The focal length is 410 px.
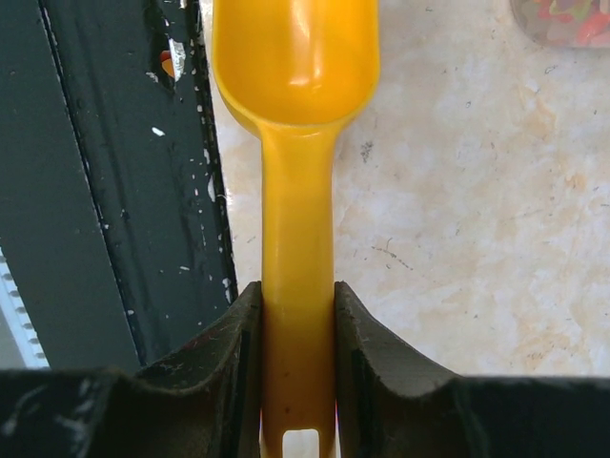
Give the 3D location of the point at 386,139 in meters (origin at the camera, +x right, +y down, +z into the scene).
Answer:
(0.044, -0.048, 0.223)

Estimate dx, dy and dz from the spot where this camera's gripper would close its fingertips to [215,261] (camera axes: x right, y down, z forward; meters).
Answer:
(-0.051, -0.002, 0.092)

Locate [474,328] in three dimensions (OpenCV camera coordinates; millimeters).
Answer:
(118, 69, 283)

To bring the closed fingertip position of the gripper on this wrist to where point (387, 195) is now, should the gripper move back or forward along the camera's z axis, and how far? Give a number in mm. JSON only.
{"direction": "forward", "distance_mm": 87}

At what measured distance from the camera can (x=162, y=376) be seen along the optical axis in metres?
0.069

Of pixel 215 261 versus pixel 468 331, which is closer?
pixel 215 261

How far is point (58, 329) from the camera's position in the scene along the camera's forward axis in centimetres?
24.2

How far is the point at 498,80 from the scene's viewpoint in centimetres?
21.5

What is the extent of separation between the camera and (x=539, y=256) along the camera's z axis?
0.264 m

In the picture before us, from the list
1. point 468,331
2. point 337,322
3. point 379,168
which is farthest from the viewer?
point 468,331

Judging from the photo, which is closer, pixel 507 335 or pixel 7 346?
pixel 7 346

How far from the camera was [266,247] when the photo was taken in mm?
122

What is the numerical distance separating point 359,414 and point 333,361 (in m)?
0.048

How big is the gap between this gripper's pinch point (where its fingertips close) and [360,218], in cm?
10.1

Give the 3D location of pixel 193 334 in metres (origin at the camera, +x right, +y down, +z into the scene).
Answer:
(-0.070, 0.066, 0.259)

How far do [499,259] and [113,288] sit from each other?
23.6 centimetres

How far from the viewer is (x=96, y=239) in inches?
8.76

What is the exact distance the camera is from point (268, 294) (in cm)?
12.1

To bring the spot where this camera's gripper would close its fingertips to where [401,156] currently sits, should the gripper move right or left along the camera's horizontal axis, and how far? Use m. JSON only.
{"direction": "right", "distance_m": 0.055}

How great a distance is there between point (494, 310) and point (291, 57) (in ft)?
0.732

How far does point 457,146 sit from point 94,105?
0.188 metres

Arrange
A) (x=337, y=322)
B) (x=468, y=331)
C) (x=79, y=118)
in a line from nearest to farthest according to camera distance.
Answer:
(x=337, y=322) → (x=79, y=118) → (x=468, y=331)

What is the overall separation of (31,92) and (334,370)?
18.4 centimetres

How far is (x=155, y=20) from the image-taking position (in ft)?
0.618

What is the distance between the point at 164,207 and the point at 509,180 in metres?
0.198

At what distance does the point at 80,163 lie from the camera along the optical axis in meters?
0.205

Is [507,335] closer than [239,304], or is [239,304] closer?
[239,304]
